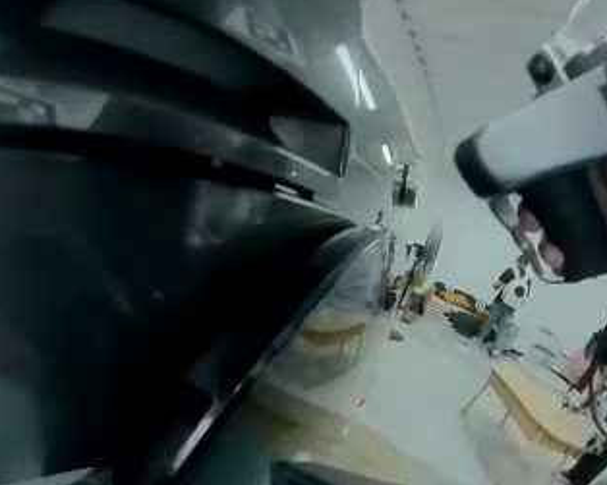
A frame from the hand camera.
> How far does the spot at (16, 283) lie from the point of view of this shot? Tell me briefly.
The spot at (16, 283) is at a depth of 2.1 inches.
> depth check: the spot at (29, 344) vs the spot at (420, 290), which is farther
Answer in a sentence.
From the camera's viewpoint, the farther of the spot at (29, 344) and the spot at (420, 290) is the spot at (420, 290).
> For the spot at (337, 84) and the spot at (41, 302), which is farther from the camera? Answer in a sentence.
Given the spot at (337, 84) and the spot at (41, 302), the farther one from the lens is the spot at (337, 84).
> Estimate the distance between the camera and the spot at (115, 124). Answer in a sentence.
The z-distance from the camera to the spot at (115, 124) is 2.7 inches.
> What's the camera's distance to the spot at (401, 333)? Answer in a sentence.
The estimated depth of the spot at (401, 333) from the camera is 154.2 inches.
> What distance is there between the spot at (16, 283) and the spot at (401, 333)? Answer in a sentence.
The segment joining the spot at (16, 283) and the spot at (401, 333) has a length of 167.7 inches.
